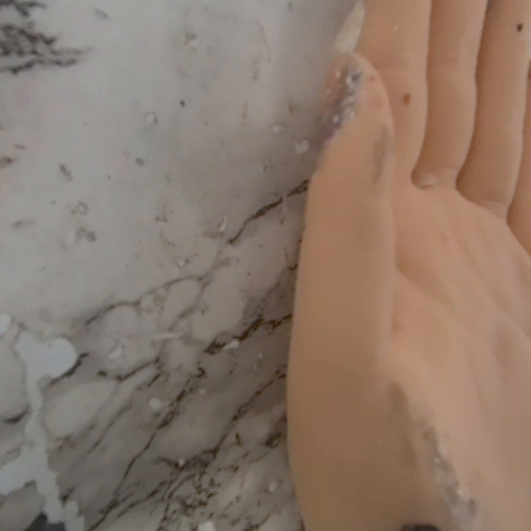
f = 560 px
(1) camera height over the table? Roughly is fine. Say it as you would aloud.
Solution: four inches
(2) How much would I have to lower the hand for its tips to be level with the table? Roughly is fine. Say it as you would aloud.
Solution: one inch
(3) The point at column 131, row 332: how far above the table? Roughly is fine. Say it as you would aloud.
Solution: zero inches
